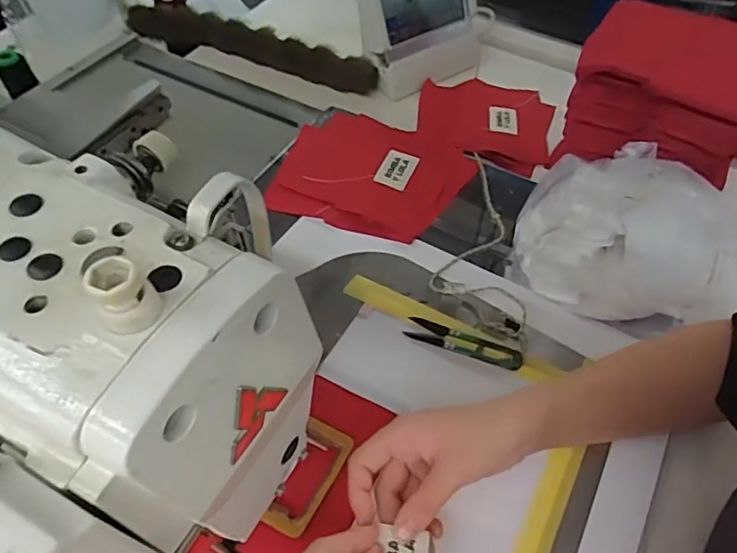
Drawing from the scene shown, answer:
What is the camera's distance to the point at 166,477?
0.210 metres

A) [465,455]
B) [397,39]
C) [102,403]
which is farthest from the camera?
[397,39]

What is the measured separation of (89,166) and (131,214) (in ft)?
0.139

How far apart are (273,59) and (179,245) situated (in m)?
0.604

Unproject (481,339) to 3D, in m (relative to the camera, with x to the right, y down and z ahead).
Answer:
(0.101, 0.056, 0.493)

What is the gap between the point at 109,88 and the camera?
28.72 inches

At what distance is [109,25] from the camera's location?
3.164ft

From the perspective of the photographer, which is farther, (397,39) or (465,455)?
(397,39)

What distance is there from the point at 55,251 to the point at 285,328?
0.301ft

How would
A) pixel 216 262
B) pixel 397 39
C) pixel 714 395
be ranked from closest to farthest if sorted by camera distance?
pixel 216 262, pixel 714 395, pixel 397 39

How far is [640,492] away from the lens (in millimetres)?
421

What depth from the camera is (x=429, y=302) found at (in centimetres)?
52.2

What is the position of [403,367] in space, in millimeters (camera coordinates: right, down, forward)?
(31, 79, 485)

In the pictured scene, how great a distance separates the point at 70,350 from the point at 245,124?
540 mm

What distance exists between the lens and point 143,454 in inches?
7.73

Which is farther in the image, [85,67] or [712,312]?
[85,67]

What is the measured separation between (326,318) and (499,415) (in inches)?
7.55

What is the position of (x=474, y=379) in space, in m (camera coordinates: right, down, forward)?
(0.091, 0.088, 0.474)

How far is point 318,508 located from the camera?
16.18 inches

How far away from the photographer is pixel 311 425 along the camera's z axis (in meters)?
0.442

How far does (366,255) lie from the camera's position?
554 mm

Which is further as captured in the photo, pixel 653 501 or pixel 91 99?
pixel 91 99

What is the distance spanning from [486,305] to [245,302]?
33.3 centimetres
